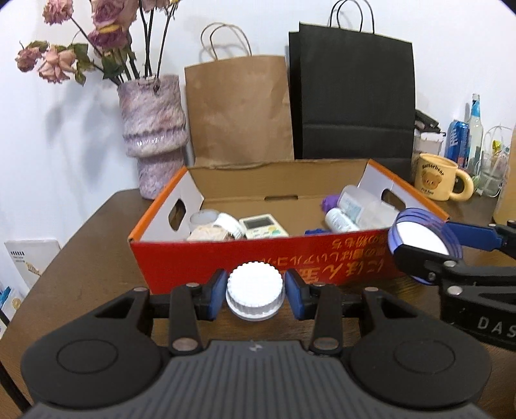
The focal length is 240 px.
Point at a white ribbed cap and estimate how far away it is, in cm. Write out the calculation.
Pixel: (224, 220)
Edge pixels: (217, 217), (244, 234)
Size in the image = √((244 − 217)² + (234 − 217)²) = 32 px
True size ≈ 3.9 cm
Depth = focal length × true size / size in the image = 240 × 3.9 / 32 = 29.2 cm
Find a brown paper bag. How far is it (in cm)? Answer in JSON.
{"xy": [237, 99], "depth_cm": 42.3}
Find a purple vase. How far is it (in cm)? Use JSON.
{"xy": [153, 115], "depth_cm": 36.8}
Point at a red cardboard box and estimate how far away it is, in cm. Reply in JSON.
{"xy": [289, 191], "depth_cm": 41.8}
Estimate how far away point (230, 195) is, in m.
0.419
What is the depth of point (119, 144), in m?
0.502
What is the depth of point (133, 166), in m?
0.532
